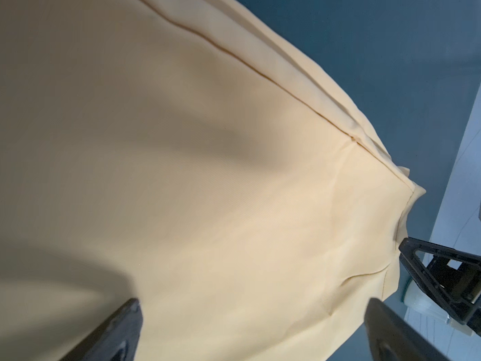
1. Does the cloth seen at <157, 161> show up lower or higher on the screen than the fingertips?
The cloth seen at <157, 161> is higher in the image.
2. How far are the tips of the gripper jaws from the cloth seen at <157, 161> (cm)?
Around 7.1cm, I'd say.
